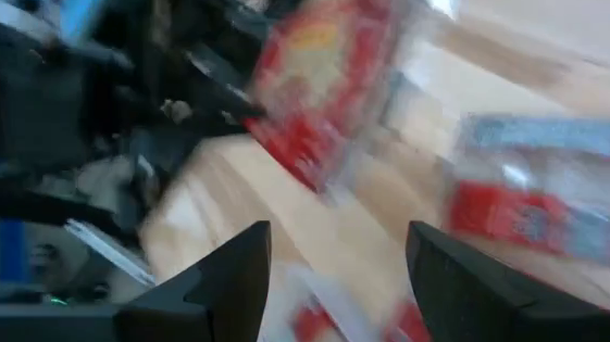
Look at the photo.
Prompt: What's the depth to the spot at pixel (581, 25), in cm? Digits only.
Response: 28.9

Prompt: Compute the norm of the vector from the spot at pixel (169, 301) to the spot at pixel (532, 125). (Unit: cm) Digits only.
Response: 28.2

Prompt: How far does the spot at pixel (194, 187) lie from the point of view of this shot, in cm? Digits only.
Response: 57.3

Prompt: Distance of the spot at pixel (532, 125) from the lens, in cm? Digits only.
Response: 25.9

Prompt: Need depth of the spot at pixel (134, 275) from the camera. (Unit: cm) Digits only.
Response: 55.8

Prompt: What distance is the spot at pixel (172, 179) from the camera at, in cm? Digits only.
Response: 61.1

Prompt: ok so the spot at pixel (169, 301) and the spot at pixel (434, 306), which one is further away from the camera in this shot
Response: spot at pixel (434, 306)

